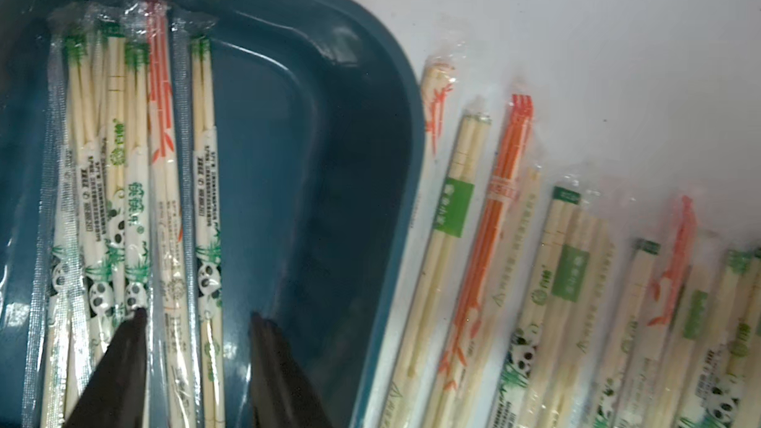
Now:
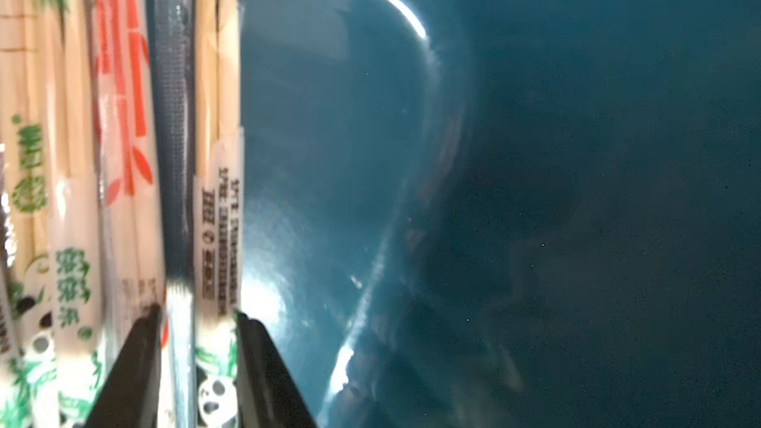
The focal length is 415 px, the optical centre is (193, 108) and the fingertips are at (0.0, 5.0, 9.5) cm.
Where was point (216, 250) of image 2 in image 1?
[205, 188]
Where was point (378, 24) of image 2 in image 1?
[279, 80]
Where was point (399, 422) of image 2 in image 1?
[308, 288]
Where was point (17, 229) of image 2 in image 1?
[111, 174]
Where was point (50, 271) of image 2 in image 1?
[125, 196]
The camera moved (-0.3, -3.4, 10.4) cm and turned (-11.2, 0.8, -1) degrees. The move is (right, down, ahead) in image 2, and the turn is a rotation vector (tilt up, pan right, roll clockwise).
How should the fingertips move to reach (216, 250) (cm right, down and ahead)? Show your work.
In image 1: (205, 188)
Lens distortion: small
With the camera's turn undone = (205, 188) rotated by (11.2, -0.8, 1) degrees = (198, 106)
Shift in y = 106 − 250 = -144 px
Pixels from centre = 106 − 108 = -2 px
Depth = (focal length × move down − pixels from centre × move ahead) ÷ shift = (415 × (-3.4) − (-2) × 10.4) ÷ (-144) = (-1411 − (-20.8)) ÷ (-144) = -1390.2 ÷ (-144) = 9.7 cm
Right of the camera ≈ 0.5 cm
Down from the camera ≈ 3.1 cm
From the fingertips = (right, down, depth) − fingertips = (0.5, 3.1, 9.7) − (0.0, 5.0, 9.5) = (0.5, -1.9, 0.2) cm
Between the fingers? maybe
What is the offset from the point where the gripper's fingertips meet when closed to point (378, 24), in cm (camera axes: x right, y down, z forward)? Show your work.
In image 1: (279, 80)
Lens distortion: small
With the camera's turn undone = (279, 80) rotated by (11.2, -0.8, 1) degrees = (277, -2)
Shift in x = 277 − 378 = -101 px
Pixels from centre = 277 − 193 = 84 px
Depth = (focal length × move right − pixels from centre × move ahead) ÷ shift = (415 × (-0.3) − 84 × 10.4) ÷ (-101) = (-124.5 − 873.6) ÷ (-101) = -998.1 ÷ (-101) = 9.9 cm
Right of the camera = (x − centre x) × depth ÷ focal length = (378 − 193) × 9.9 ÷ 415 = 4.4 cm
Down from the camera = (y − centre y) × depth ÷ focal length = (24 − 108) × 9.9 ÷ 415 = -2.0 cm
From the fingertips = (right, down, depth) − fingertips = (4.4, -2.0, 9.9) − (0.0, 5.0, 9.5) = (4.4, -7.0, 0.4) cm
Between the fingers? no
